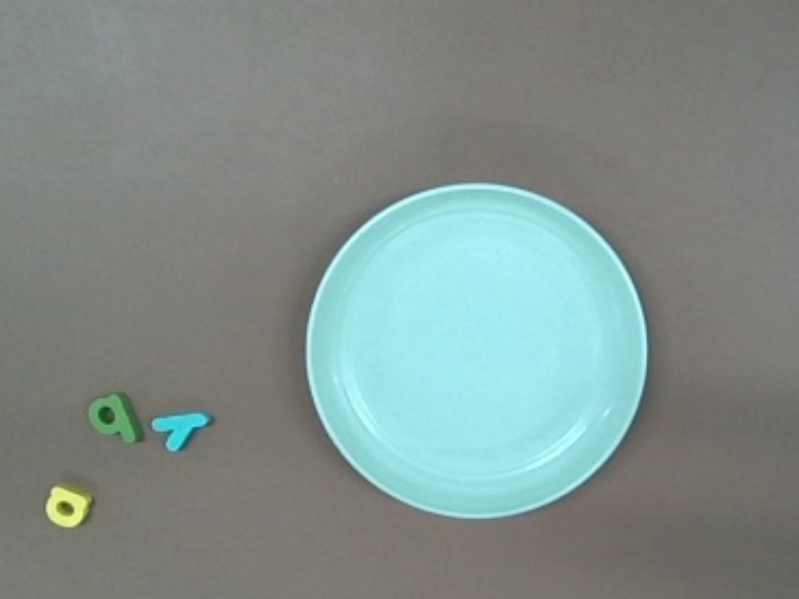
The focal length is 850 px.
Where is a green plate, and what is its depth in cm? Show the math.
Pixel: (475, 349)
Opposite edges: (305, 350), (647, 350)
Size in pixels = 647 − 305 = 342 px
Real size ≈ 19.8 cm
Distance from the camera = focal length × real size ÷ size in pixels = 850 × 19.8 ÷ 342 = 49.2 cm
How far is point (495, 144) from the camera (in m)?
0.487
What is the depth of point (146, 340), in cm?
52.0
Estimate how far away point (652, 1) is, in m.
0.467
